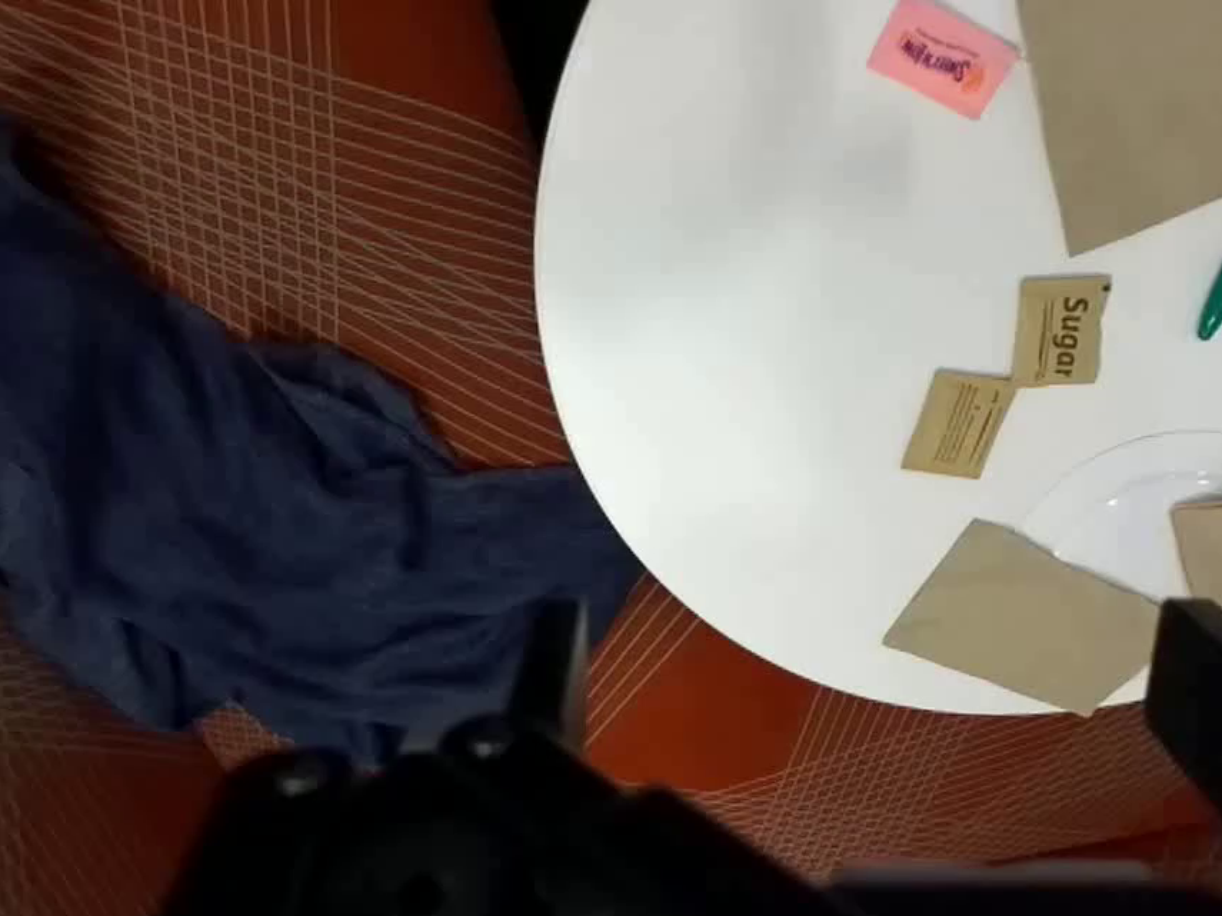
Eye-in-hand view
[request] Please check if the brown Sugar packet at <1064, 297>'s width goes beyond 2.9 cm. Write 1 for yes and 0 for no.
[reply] 1
